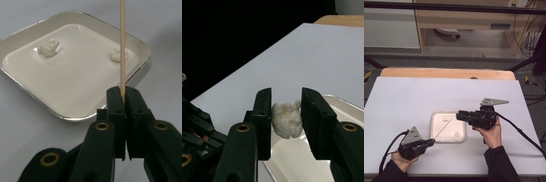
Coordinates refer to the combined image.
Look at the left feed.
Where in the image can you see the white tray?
(68,115)

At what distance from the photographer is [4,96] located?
17.5cm

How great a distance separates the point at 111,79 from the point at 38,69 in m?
0.086

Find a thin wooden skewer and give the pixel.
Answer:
(122, 45)

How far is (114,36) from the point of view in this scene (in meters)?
0.236

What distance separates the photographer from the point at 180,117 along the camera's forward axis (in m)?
0.166

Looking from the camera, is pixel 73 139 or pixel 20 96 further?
pixel 20 96

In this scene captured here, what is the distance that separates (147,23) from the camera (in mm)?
284

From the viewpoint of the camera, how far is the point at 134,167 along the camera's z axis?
0.135 meters

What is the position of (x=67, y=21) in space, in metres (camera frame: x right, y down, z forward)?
(-0.035, -0.107, 0.258)

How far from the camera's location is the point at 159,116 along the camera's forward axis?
0.166 m

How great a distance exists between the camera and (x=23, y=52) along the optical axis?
0.215 m

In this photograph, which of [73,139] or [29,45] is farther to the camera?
[29,45]

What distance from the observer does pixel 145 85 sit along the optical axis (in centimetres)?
19.2

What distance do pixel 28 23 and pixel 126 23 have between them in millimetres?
158

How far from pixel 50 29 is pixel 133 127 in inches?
8.44

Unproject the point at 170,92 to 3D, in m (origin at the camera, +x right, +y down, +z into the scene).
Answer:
(0.094, 0.001, 0.187)
